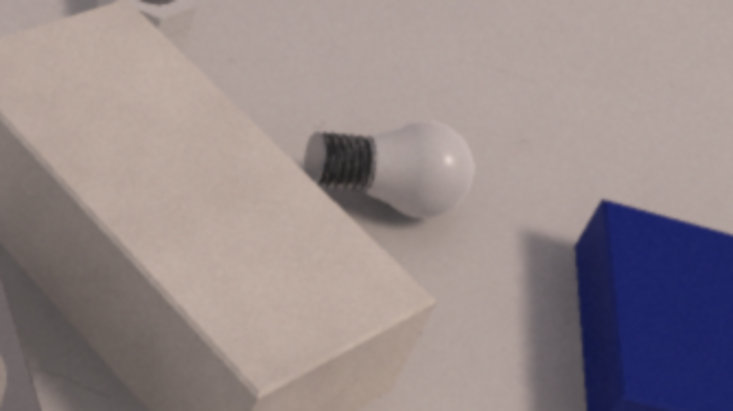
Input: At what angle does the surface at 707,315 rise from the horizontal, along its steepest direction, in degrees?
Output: 0
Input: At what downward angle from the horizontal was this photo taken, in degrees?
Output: 40
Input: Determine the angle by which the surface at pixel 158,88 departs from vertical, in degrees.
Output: 90
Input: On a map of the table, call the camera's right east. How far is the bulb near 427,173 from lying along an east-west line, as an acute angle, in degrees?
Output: 12
